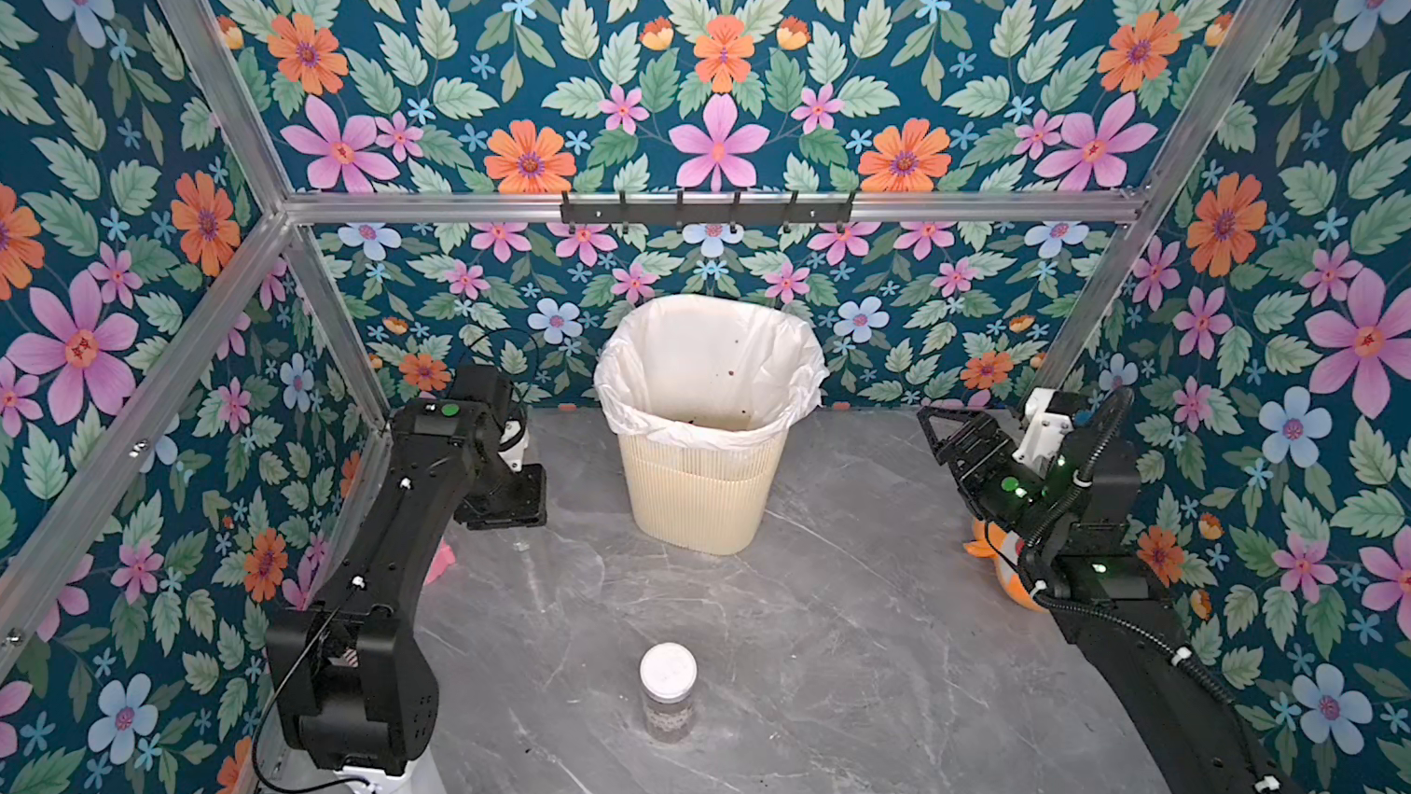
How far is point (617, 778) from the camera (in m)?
0.841
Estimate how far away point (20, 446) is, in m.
0.596
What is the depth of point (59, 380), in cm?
63.3
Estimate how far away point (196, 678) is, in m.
0.818
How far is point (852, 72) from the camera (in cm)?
82.7
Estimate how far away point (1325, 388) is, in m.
0.713
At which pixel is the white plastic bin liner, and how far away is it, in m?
(695, 369), 0.987 m
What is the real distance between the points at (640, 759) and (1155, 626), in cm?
57.8
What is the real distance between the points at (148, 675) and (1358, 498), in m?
1.275
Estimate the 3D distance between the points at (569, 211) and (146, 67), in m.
0.475
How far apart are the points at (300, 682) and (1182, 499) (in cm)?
105.0
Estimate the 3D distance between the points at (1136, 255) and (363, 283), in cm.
114.8
